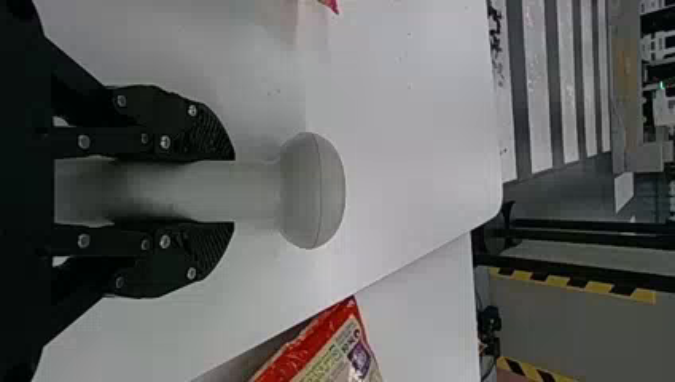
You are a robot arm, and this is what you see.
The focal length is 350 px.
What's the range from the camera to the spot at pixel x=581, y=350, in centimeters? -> Approx. 186.3 cm
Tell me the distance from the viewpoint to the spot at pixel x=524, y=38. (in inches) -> Approx. 105.5 in
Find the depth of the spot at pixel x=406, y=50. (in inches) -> Approx. 14.2 in
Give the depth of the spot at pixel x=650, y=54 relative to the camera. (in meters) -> Approx. 6.726 m
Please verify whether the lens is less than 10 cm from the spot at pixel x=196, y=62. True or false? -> False
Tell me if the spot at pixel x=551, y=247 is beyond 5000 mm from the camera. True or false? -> False
